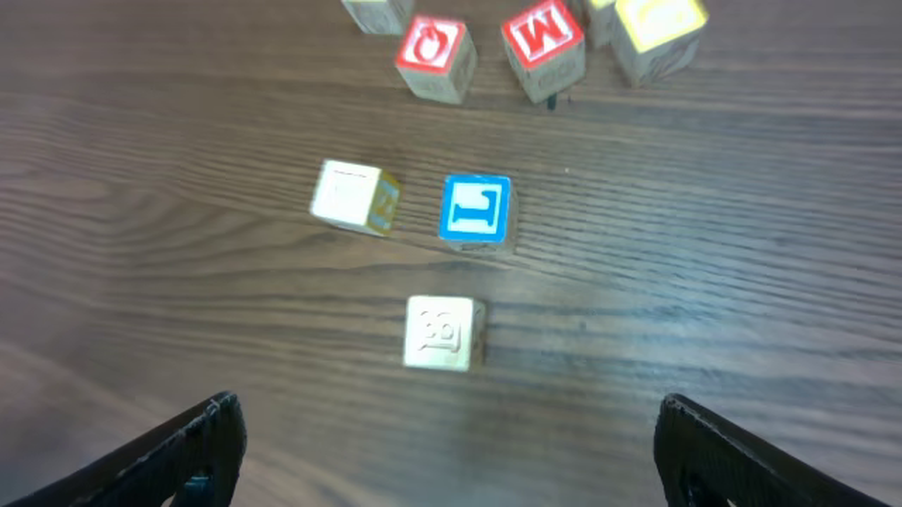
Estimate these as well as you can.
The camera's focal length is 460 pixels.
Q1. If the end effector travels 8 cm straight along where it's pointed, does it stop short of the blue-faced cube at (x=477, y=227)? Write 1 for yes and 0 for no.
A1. 1

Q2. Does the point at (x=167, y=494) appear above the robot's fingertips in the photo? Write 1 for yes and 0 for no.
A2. 0.

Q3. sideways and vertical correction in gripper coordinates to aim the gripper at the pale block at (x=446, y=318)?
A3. 0.1 cm to the left, 3.7 cm down.

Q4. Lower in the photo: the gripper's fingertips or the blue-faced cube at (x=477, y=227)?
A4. The gripper's fingertips.

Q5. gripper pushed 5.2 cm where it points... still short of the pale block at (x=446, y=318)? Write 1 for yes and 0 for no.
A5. 1

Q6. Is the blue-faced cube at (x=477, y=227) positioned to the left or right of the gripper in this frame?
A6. Right.

